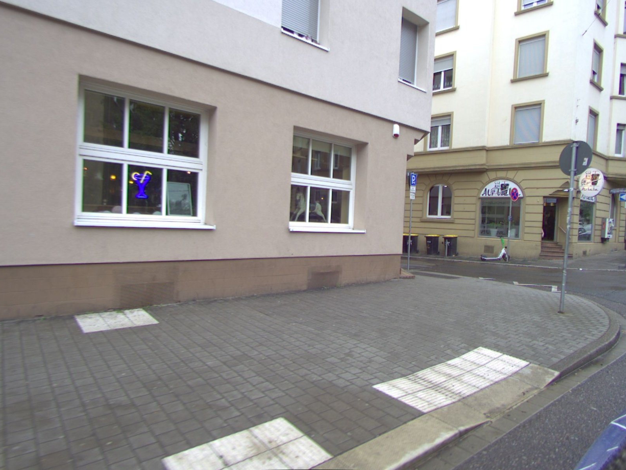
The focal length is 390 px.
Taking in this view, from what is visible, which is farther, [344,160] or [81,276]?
[344,160]

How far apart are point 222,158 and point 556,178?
17.0 metres

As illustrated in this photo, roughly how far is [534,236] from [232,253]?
655 inches

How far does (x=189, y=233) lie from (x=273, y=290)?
2.02 metres

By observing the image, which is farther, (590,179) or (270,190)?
(590,179)

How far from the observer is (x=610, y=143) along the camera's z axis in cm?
2084

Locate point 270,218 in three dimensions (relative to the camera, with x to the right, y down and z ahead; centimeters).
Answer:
(-83, -30, 746)

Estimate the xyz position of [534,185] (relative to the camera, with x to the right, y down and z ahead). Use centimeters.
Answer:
(1054, -228, 1852)

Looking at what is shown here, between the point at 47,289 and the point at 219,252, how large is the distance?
2.54 meters

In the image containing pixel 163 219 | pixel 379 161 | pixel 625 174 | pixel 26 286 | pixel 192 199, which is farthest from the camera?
pixel 625 174

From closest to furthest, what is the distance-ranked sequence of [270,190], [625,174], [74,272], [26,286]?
1. [26,286]
2. [74,272]
3. [270,190]
4. [625,174]

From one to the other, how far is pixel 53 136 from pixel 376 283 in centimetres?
666

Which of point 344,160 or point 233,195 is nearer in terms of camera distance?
point 233,195

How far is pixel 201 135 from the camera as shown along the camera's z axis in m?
6.91

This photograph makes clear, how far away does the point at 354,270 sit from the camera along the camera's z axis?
29.4 ft

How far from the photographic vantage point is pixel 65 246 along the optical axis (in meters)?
5.38

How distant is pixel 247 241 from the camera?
7.21m

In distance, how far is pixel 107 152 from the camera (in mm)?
5953

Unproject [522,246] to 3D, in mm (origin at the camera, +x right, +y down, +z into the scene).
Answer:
(10144, 523, 18866)

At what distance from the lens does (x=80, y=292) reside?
18.2 feet

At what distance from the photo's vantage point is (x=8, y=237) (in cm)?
498

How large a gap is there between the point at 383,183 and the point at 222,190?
4.22 meters

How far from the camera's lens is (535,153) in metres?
18.5
